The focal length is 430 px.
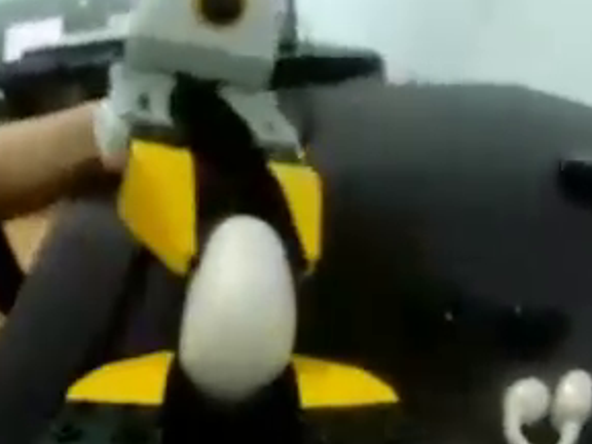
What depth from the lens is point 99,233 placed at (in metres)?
0.220

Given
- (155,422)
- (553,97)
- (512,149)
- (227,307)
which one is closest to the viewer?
(155,422)

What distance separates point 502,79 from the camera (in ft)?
2.634

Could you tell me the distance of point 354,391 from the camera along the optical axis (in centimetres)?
9.3

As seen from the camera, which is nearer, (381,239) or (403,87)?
(381,239)

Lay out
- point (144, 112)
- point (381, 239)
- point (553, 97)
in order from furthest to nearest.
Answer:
point (553, 97)
point (381, 239)
point (144, 112)

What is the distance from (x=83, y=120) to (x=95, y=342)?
7.72 inches

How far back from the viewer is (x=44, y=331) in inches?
5.64

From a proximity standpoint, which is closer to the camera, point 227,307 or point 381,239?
point 227,307

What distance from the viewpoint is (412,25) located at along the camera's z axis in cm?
109.8

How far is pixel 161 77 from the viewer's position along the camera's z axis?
0.203 metres

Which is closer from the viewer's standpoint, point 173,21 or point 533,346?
point 533,346

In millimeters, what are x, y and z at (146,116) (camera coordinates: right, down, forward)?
(-60, -42, 164)

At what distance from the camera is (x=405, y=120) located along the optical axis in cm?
45.7

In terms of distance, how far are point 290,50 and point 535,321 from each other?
1393 mm

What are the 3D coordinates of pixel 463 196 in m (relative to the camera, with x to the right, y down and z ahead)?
(0.107, -0.014, 0.265)

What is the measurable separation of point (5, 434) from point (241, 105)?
0.576ft

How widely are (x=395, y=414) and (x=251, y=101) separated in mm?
173

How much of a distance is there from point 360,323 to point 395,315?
1.5cm

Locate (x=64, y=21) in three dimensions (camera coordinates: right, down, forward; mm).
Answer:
(-1345, -1159, 2096)

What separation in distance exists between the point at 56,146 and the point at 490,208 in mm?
288

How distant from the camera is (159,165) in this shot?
0.136 m

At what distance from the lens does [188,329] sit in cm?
10.8
